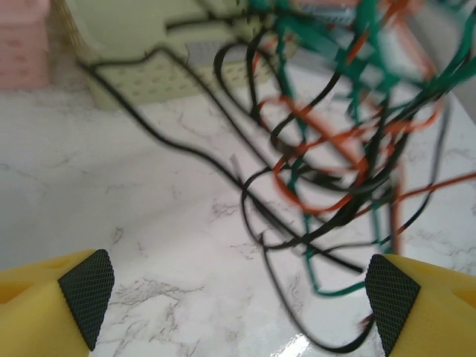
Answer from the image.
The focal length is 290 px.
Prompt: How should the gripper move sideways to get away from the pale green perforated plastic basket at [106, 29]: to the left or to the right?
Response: right

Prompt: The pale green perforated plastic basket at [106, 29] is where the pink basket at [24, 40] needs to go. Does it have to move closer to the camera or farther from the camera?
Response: farther

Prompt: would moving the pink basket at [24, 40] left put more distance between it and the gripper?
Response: yes

